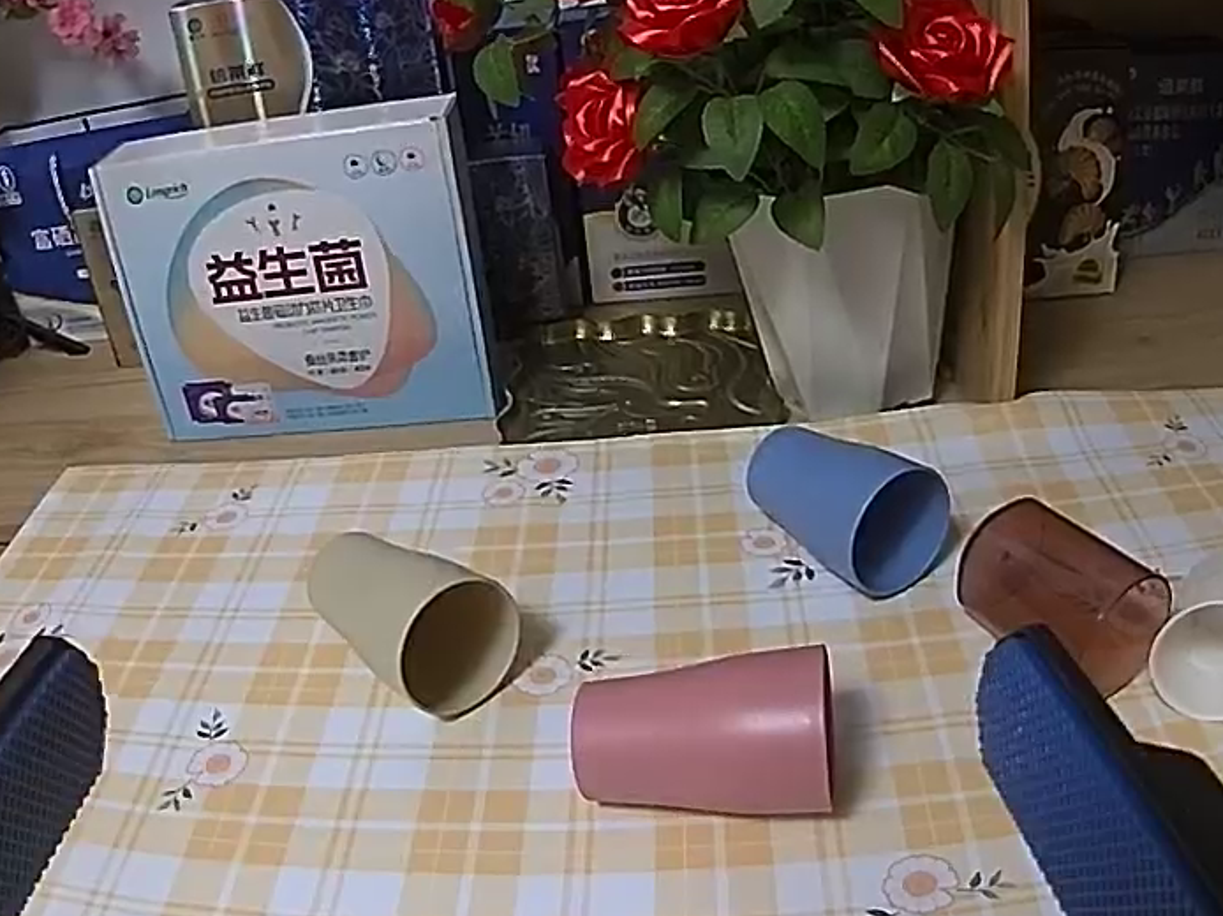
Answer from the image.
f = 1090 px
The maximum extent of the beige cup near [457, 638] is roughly twelve centimetres.
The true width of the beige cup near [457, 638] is six centimetres.
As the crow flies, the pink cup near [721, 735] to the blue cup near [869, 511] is twenty-one centimetres.
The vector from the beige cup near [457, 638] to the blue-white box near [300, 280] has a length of thirty-four centimetres.
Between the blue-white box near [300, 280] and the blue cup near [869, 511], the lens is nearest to the blue cup.
